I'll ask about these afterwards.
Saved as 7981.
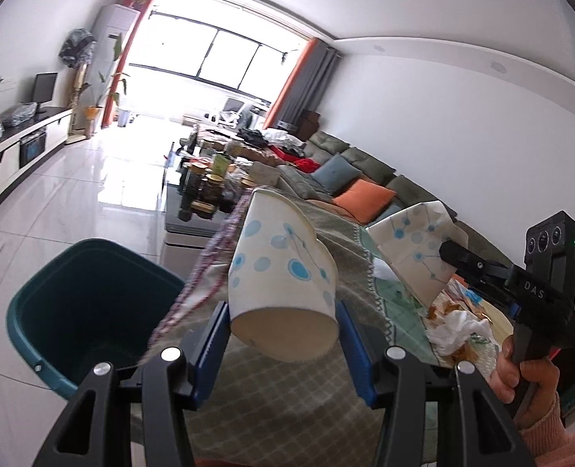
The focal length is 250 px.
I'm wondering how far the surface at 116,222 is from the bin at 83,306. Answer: 4.0 ft.
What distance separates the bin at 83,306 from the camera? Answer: 0.7 ft.
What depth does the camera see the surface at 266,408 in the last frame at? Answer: 0.4 ft.
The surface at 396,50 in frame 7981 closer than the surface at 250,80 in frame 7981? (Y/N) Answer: Y.
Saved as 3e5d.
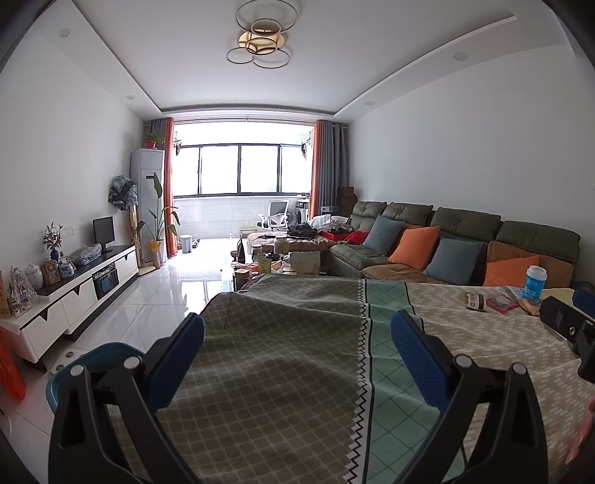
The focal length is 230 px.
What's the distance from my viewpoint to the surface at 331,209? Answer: 11.3 ft.
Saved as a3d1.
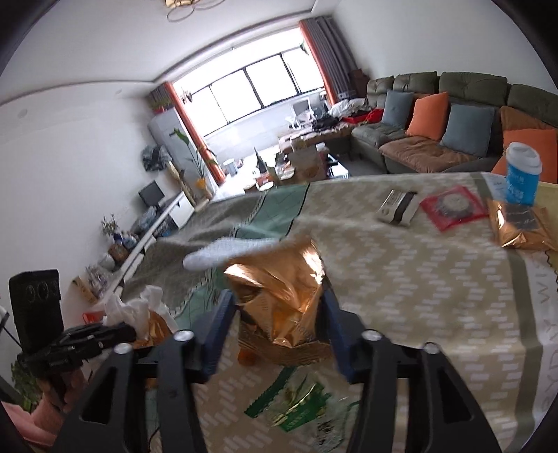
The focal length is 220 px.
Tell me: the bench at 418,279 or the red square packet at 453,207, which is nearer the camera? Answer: The bench.
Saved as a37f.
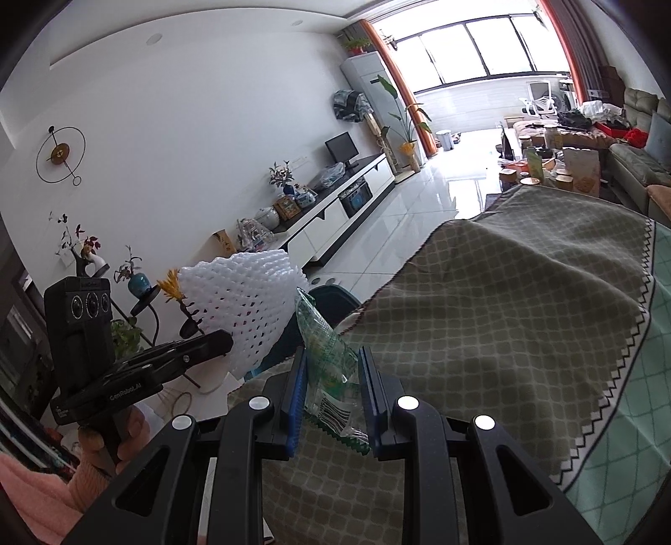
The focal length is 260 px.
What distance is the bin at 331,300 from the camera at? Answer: 1.3 ft.
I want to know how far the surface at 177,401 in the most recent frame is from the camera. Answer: 4.4 ft.
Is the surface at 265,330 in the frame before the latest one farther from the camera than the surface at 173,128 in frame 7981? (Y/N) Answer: N.
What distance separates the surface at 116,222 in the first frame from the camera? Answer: 3.9 ft.
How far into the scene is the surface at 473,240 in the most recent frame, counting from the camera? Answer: 0.7 ft.
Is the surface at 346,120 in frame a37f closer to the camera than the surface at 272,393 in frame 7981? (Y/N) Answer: N.
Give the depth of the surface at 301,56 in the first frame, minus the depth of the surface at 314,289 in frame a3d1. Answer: 9.3 ft.
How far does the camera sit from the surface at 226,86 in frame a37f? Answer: 4.8 ft.
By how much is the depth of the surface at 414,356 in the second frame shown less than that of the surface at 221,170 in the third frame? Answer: 11.2 ft.
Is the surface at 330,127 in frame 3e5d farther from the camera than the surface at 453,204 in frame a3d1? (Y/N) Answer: Y.
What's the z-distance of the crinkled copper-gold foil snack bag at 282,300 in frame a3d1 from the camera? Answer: 0.4 ft.
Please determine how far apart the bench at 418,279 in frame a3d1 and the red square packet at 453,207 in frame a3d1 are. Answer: 0.4 ft.
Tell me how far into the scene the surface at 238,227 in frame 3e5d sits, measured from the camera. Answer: 14.8 ft.
